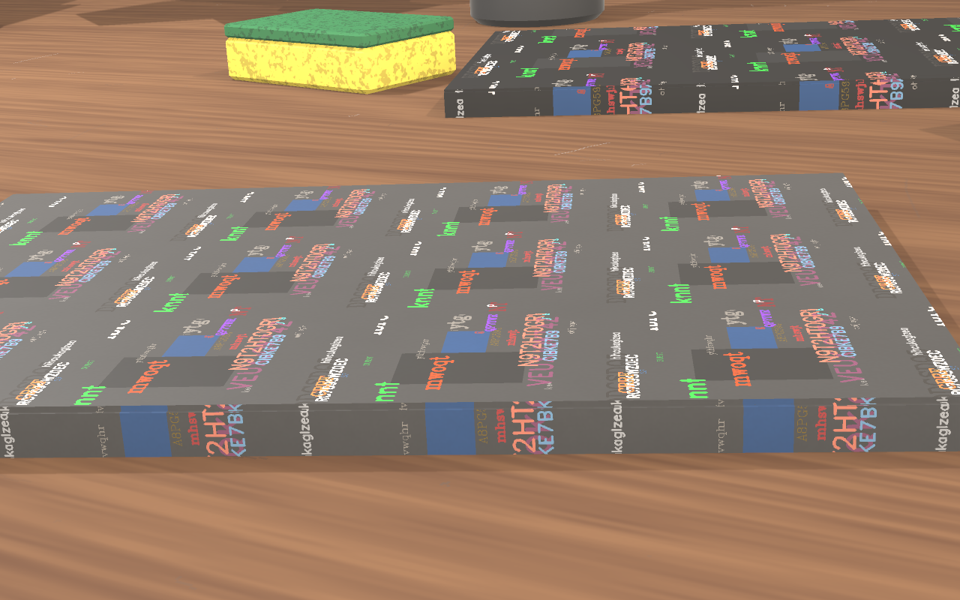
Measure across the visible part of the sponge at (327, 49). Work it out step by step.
Actual span: about 10.5 cm
Edges: (225, 44), (454, 57)
Apparent span = sqrt((454 - 225)^2 + (57 - 44)^2) = 229 px
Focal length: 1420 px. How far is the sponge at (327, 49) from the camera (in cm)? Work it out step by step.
Distance = focal length * actual span / apparent span = 1420 * 10.5 / 229 = 65.1 cm
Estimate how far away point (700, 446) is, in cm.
24.4
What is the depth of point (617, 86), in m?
0.529
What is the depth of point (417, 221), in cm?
36.2
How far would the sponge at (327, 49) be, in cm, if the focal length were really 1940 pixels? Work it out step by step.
Distance = focal length * actual span / apparent span = 1940 * 10.5 / 229 = 89.0 cm
